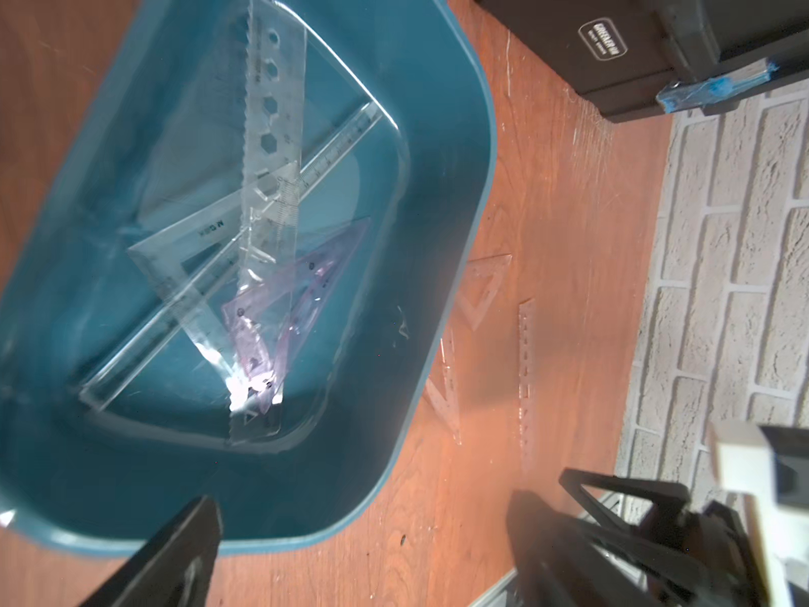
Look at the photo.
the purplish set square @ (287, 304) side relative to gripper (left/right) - Left.
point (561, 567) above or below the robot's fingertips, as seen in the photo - Below.
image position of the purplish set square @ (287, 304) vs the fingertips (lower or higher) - Higher.
